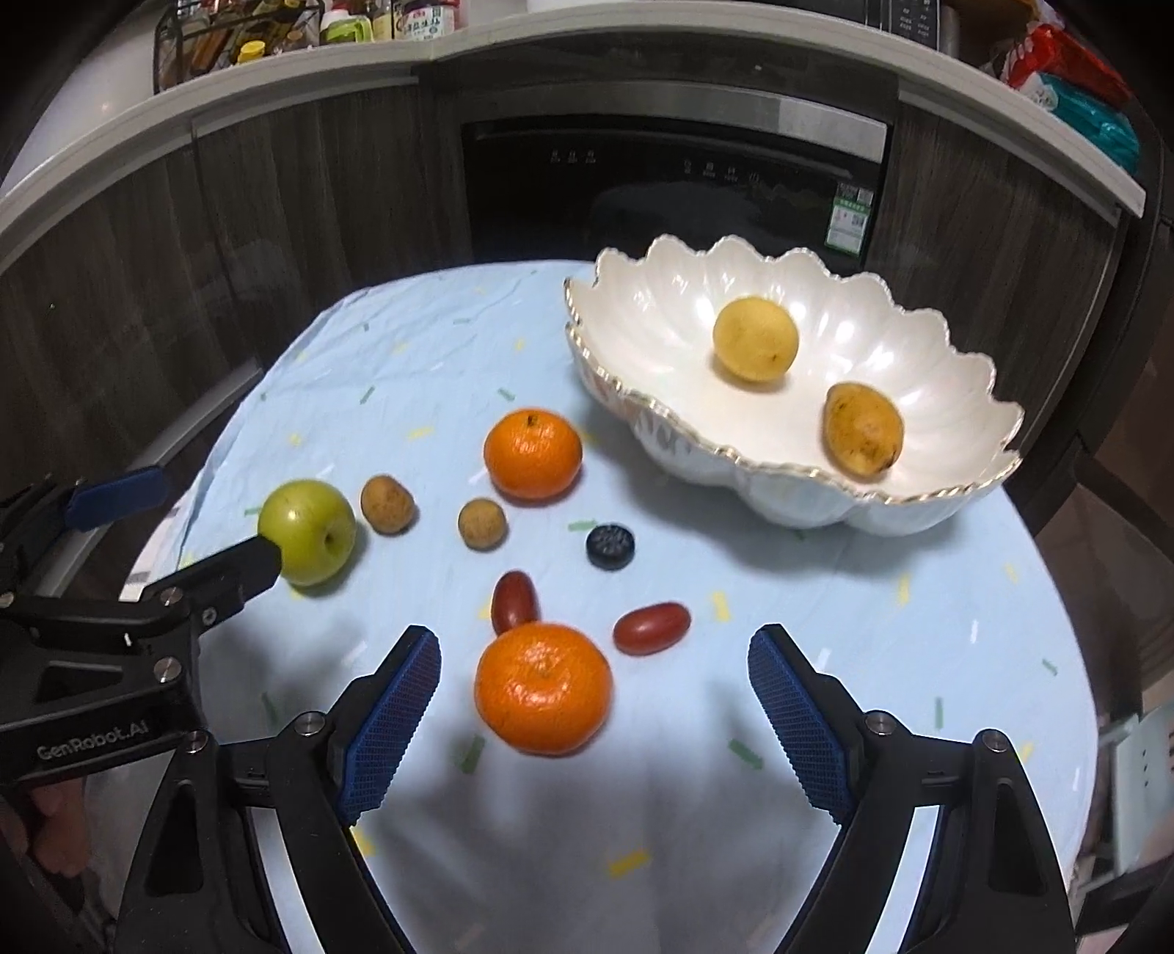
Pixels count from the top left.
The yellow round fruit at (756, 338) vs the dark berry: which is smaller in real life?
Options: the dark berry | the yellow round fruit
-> the dark berry
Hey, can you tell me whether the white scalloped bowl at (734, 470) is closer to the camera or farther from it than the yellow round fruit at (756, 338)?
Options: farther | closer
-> closer
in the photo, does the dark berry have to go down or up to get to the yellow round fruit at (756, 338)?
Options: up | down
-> up
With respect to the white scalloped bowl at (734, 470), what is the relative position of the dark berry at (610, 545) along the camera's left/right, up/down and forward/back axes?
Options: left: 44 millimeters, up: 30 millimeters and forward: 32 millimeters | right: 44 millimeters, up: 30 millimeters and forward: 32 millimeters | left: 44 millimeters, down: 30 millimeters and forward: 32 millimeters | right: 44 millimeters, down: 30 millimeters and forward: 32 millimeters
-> left: 44 millimeters, down: 30 millimeters and forward: 32 millimeters
